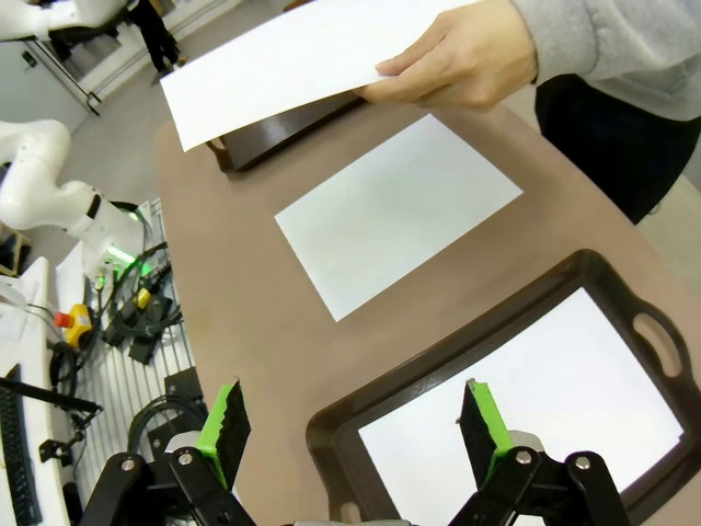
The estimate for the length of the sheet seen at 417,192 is twenty-nine centimetres.
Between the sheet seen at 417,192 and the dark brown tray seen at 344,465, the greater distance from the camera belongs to the sheet.
